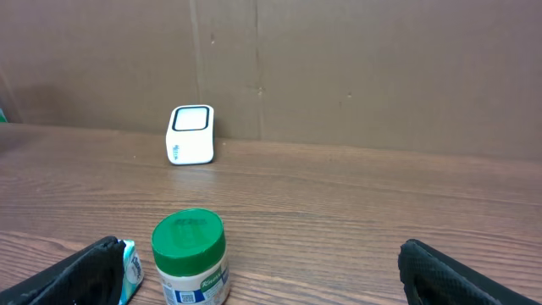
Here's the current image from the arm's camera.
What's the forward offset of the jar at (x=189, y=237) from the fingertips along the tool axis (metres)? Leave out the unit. 0.120
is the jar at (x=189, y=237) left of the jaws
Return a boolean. true
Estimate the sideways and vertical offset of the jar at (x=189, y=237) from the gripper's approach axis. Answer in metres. left by 0.072, then down by 0.102
